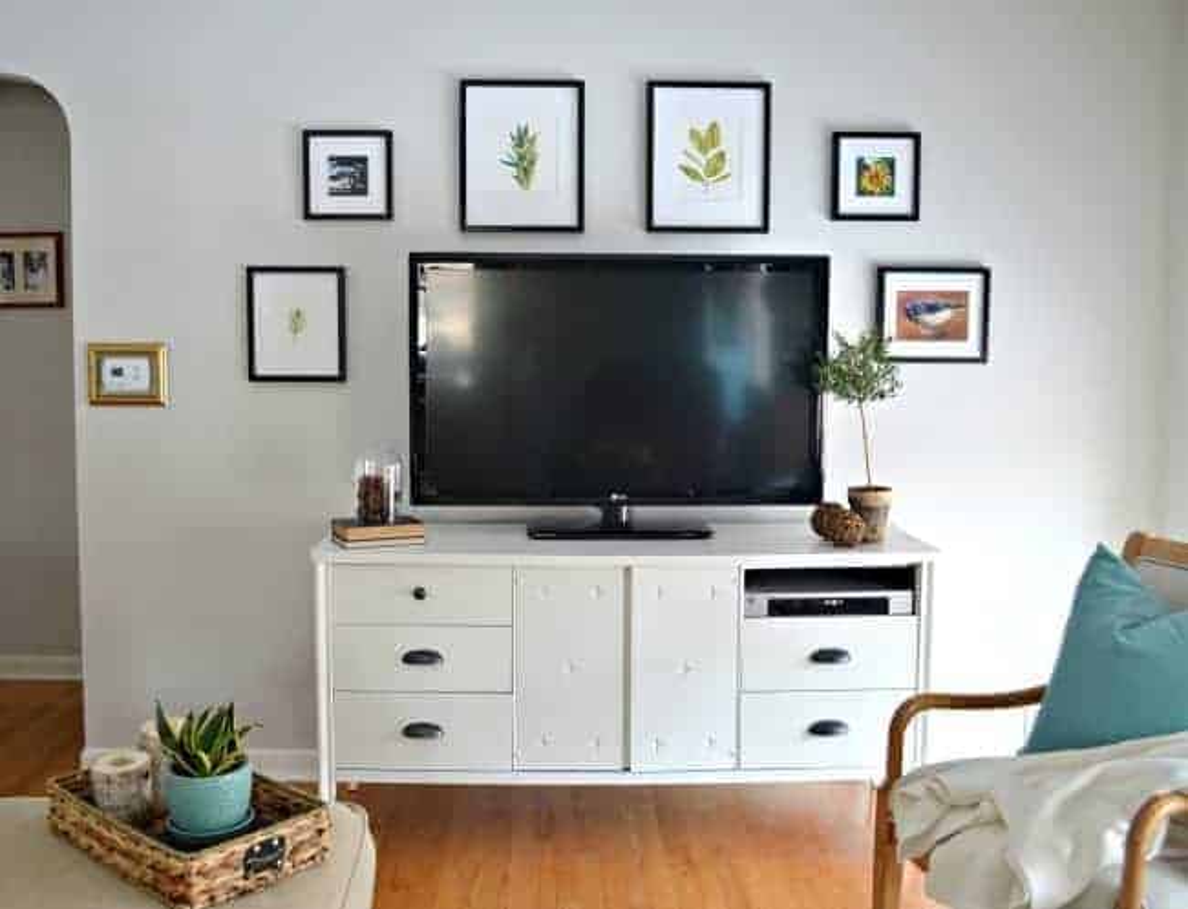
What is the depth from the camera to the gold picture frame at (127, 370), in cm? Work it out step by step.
Edge pixels: (86, 374), (168, 374)
Real span parallel to the image plane ≈ 24.7 cm
Apparent span = 168 - 86 = 82 px
Focal length ≈ 1050 px
Distance from the camera = focal length × real span / apparent span = 1050 × 24.7 / 82 = 316.3 cm
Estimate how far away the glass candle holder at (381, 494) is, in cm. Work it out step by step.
Edge pixels: (378, 454), (378, 525)
Real span parallel to the image plane ≈ 19.2 cm
Apparent span = 525 - 454 = 71 px
Distance from the camera = focal length × real span / apparent span = 1050 × 19.2 / 71 = 283.9 cm
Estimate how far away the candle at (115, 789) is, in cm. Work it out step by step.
Edge pixels: (127, 748), (127, 821)
Real span parallel to the image plane ≈ 11.7 cm
Apparent span = 821 - 748 = 73 px
Distance from the camera = focal length × real span / apparent span = 1050 × 11.7 / 73 = 168.3 cm
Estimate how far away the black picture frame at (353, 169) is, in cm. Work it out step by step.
Edge pixels: (347, 129), (347, 220)
Real span parallel to the image plane ≈ 27.2 cm
Apparent span = 220 - 129 = 91 px
Distance from the camera = focal length × real span / apparent span = 1050 × 27.2 / 91 = 313.8 cm
